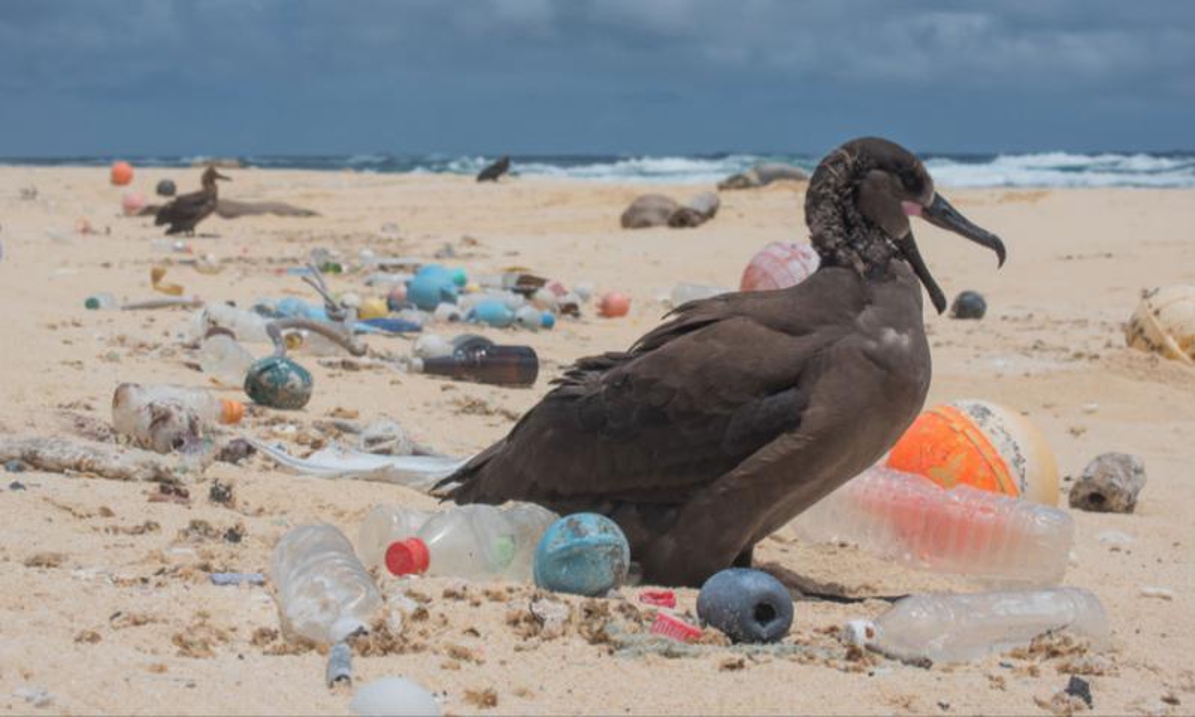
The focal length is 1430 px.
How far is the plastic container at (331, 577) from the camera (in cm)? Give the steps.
Edges: (325, 524), (325, 646)
Physical span ≈ 32.0 cm
Span in the image = 646 - 524 = 122 px
Depth = focal length · physical span / span in the image = 1430 · 32.0 / 122 = 375.1 cm
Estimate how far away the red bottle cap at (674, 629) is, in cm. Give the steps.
Edges: (653, 620), (701, 636)
Physical span ≈ 13.6 cm
Span in the image = √((701 - 653)² + (636 - 620)²) = 51 px
Depth = focal length · physical span / span in the image = 1430 · 13.6 / 51 = 381.3 cm
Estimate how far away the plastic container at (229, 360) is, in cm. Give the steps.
Edges: (200, 342), (250, 367)
Physical span ≈ 29.6 cm
Span in the image = √((250 - 200)² + (367 - 342)²) = 56 px
Depth = focal length · physical span / span in the image = 1430 · 29.6 / 56 = 755.9 cm
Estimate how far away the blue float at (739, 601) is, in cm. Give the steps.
Edges: (696, 606), (794, 606)
Physical span ≈ 26.4 cm
Span in the image = 794 - 696 = 98 px
Depth = focal length · physical span / span in the image = 1430 · 26.4 / 98 = 385.2 cm
